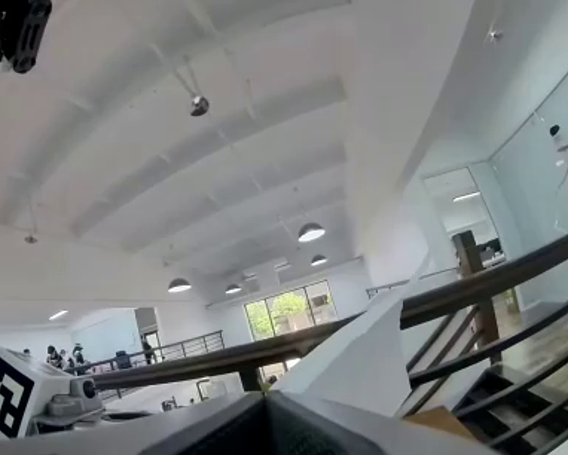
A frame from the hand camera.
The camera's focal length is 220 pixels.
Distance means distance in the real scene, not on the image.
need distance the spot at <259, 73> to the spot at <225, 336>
Approximately 537.0 cm.
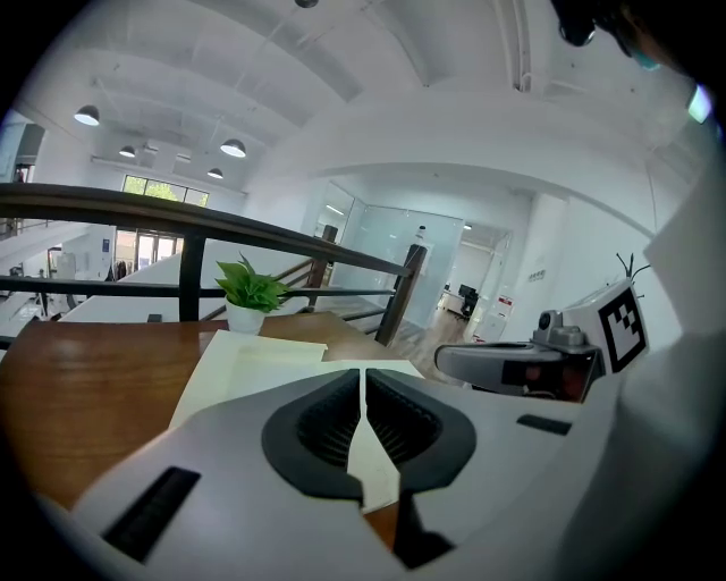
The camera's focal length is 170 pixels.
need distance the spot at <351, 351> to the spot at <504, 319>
Approximately 253.9 cm.
